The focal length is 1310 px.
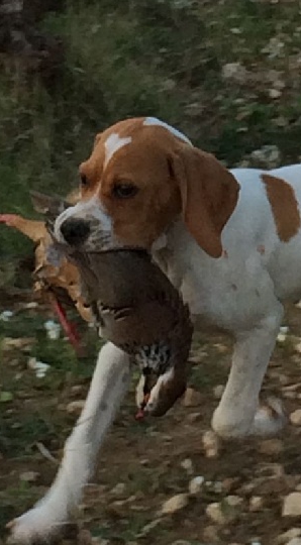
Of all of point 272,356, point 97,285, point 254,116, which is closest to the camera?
point 97,285

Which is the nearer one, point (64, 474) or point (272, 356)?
point (64, 474)

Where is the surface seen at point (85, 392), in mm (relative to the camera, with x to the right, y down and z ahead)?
(-193, 354, 3877)

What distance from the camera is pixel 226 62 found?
6.01 metres

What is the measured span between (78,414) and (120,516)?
53 cm

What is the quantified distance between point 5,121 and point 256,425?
2.01m

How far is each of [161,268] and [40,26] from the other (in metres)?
2.54

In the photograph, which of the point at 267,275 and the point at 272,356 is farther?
the point at 272,356

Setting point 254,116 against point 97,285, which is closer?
point 97,285

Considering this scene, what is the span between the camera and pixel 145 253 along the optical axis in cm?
313

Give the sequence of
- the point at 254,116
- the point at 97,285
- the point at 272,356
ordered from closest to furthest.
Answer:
the point at 97,285 < the point at 272,356 < the point at 254,116

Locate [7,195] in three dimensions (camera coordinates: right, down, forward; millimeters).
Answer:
(-520, -281, 4778)

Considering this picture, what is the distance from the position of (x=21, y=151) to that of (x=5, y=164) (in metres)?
0.09

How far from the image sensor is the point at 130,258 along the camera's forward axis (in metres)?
3.06

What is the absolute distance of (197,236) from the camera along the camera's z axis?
3.06m

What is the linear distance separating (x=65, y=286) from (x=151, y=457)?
53 centimetres

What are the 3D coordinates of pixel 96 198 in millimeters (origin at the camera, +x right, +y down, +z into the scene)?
(-126, -173, 3058)

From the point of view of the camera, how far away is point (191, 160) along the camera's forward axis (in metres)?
3.09

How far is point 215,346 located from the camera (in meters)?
4.12

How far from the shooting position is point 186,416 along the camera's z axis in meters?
3.74

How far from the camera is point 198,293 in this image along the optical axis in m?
3.23

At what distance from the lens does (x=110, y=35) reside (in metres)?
5.78

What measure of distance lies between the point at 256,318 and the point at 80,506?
645 millimetres
